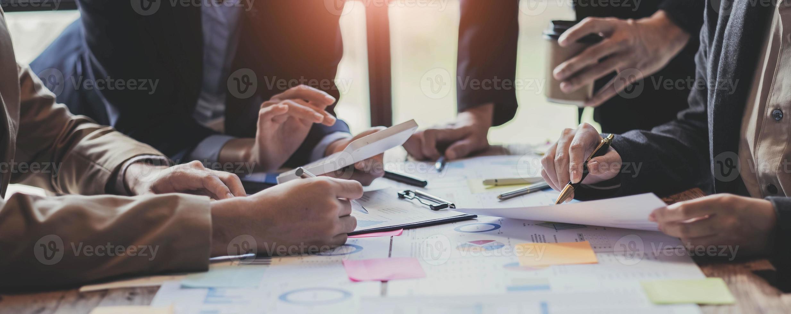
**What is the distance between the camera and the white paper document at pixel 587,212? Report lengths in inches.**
30.6 inches

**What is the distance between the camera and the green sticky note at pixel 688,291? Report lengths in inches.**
26.1 inches

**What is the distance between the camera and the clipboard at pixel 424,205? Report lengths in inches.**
37.6 inches

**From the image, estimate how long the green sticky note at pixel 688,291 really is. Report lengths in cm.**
8.3 centimetres

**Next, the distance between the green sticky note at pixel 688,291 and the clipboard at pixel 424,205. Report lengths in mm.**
378 millimetres

